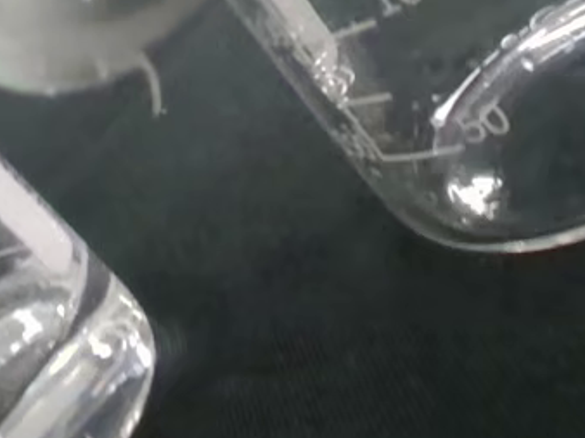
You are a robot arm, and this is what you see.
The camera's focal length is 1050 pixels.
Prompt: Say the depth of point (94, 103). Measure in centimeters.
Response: 29.1 centimeters, roughly.

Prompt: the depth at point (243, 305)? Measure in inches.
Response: Close to 6.2 inches.

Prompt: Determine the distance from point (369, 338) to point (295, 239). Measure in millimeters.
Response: Just about 34 millimeters.

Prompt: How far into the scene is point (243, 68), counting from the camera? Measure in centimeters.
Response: It's 23.9 centimeters away.

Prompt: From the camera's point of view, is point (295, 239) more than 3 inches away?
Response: yes

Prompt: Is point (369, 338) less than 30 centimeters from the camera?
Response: yes

